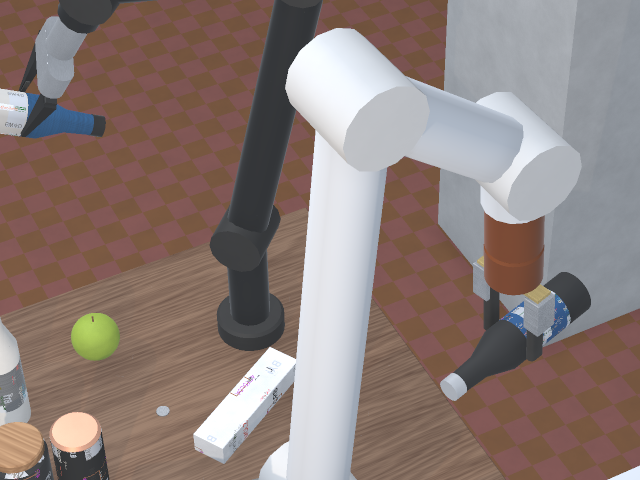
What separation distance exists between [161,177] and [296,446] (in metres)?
1.894

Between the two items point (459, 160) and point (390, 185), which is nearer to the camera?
point (459, 160)

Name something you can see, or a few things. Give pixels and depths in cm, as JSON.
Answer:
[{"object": "bottle", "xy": [54, 123], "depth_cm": 233.6}]

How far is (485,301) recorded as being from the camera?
2156 millimetres

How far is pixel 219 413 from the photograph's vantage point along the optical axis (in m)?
2.323

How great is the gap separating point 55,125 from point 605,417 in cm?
146.1

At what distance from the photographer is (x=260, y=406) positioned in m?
2.336

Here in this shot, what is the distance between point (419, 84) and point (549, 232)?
152.7 centimetres

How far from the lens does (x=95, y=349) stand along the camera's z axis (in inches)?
94.54

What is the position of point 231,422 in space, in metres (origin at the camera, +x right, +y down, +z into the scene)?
(-0.119, 0.245, 2.312)

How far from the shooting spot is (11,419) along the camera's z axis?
91.90 inches

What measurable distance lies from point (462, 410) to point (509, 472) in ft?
0.570

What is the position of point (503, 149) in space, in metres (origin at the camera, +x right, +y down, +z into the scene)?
(0.200, -0.099, 1.873)

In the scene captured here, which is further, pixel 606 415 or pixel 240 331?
pixel 606 415

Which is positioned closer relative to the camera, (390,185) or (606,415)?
(606,415)

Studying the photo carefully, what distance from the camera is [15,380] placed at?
7.524ft

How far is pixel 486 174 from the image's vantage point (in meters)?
1.889

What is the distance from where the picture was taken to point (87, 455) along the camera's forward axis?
218.4 centimetres
